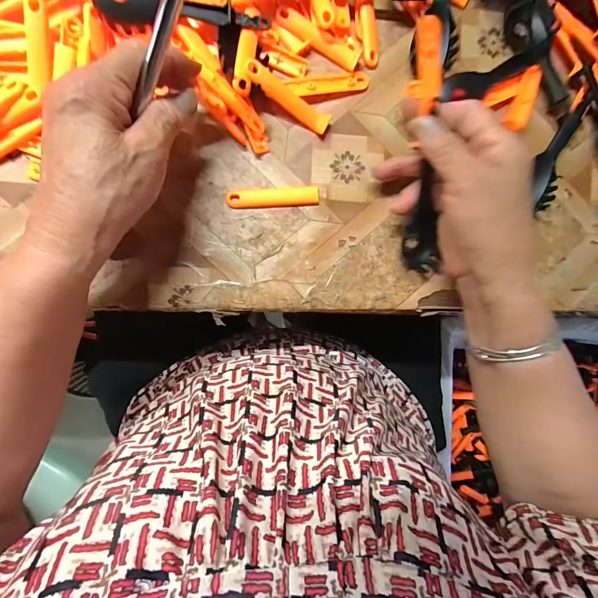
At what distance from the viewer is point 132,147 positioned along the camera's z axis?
203 mm

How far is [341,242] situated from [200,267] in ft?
0.395

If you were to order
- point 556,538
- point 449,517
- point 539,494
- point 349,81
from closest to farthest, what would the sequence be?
1. point 449,517
2. point 556,538
3. point 539,494
4. point 349,81

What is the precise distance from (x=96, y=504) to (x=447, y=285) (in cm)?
29.2

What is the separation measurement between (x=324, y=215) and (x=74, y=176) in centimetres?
18.0

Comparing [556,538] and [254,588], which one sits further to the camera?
[556,538]

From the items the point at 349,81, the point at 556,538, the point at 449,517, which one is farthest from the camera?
the point at 349,81

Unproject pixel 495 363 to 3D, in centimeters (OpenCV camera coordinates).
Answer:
(14.7, 4.9, 25.7)

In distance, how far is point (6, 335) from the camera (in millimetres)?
199

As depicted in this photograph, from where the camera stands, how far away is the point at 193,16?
0.268 m

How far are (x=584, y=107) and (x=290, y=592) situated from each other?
0.421 m

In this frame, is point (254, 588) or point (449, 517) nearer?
point (254, 588)

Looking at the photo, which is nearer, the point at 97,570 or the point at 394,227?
the point at 97,570

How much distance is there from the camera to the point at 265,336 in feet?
1.286

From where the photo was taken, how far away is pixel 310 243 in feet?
0.982

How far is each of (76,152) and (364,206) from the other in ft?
0.688

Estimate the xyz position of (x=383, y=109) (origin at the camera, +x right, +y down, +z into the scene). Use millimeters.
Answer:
(73, -164, 304)

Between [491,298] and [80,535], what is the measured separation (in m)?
0.272

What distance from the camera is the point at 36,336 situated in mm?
209

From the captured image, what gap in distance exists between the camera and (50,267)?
197 mm

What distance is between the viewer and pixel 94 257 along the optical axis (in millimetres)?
209

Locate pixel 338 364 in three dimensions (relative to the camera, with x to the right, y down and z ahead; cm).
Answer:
(4.2, 6.9, 36.1)

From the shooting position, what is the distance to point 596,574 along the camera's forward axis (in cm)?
20.3
